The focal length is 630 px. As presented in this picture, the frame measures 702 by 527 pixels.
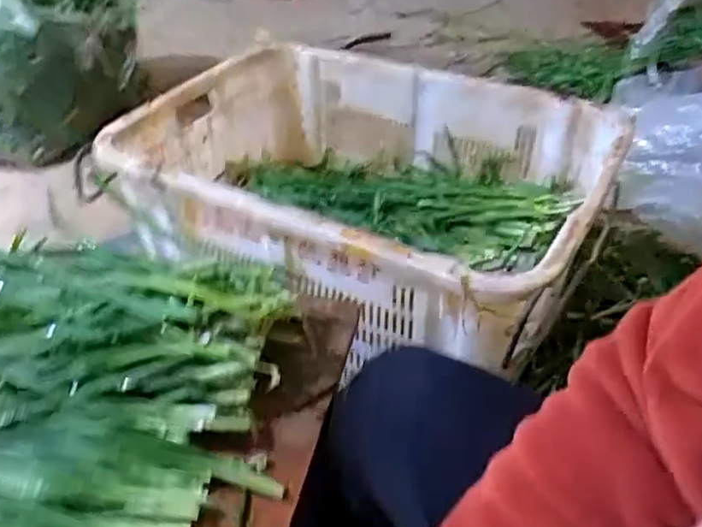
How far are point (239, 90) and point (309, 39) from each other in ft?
5.49

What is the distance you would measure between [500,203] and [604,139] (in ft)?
0.59

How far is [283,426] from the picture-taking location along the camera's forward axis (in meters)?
0.54

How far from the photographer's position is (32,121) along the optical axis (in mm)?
1495

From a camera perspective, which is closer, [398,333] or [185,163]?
[398,333]

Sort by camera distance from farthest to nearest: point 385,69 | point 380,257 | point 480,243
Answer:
point 385,69
point 480,243
point 380,257

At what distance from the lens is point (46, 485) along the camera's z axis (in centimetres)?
45.8

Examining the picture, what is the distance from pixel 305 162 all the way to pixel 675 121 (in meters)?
0.70

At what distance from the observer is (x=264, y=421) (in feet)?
1.76

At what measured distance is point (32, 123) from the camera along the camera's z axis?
1.50 meters

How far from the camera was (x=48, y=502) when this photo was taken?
17.84 inches

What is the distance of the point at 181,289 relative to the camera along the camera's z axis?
21.50 inches

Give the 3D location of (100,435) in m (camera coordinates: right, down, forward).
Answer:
(-0.197, 0.135, 0.493)

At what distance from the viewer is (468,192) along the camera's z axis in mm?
1007

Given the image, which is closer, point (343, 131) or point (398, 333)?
point (398, 333)

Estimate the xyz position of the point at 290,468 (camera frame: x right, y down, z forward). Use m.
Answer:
(-0.050, 0.169, 0.524)

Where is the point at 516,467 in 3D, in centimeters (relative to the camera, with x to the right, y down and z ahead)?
(8.6, 10.7, 33.5)

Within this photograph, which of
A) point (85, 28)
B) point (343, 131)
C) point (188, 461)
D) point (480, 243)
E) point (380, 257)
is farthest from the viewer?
point (85, 28)

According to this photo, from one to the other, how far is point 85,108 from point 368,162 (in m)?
0.77

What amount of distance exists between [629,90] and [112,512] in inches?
52.25

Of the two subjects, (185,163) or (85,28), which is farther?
(85,28)

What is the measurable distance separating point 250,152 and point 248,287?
2.431 ft

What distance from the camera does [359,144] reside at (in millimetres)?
1241
